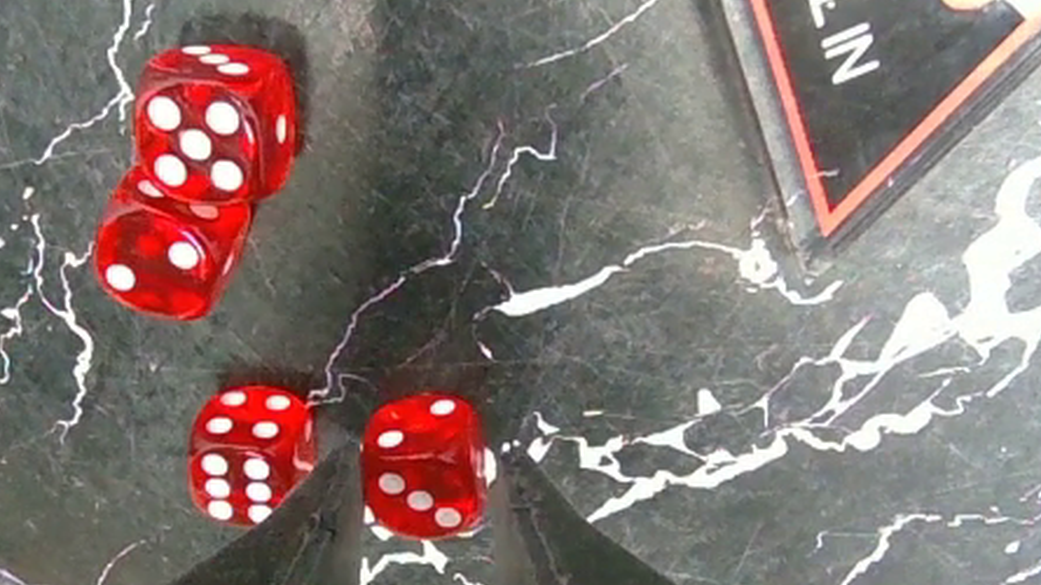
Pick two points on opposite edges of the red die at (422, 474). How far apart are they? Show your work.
Real size ≈ 2.3 cm
Edges: (419, 396), (426, 537)
Size in the image = √((426 − 419)² + (537 − 396)²) = 141 px
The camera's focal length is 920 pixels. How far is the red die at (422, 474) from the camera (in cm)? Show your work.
Depth = focal length × real size / size in the image = 920 × 2.3 / 141 = 15.0 cm
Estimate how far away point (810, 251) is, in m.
0.127
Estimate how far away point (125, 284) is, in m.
0.130
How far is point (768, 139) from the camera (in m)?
0.120
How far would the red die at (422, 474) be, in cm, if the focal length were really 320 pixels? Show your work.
Depth = focal length × real size / size in the image = 320 × 2.3 / 141 = 5.2 cm
